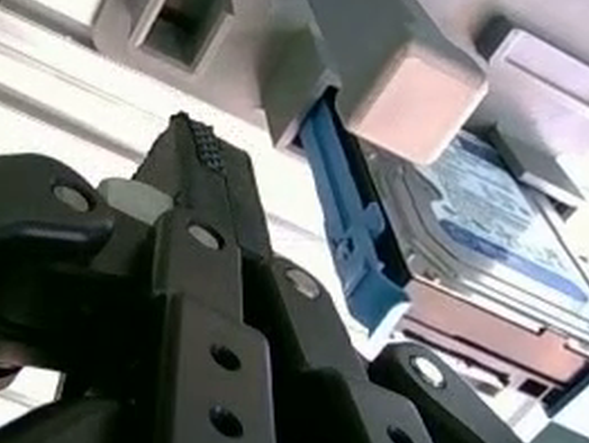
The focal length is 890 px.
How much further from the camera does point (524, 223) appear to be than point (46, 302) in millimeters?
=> about 228 millimeters
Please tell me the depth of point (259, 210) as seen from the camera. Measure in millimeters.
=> about 142 millimeters
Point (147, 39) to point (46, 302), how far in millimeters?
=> about 235 millimeters
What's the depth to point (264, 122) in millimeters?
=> about 388 millimeters
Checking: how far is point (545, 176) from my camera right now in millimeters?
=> about 378 millimeters
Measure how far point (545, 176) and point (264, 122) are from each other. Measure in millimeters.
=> about 115 millimeters
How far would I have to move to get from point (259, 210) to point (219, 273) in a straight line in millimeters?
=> about 30 millimeters
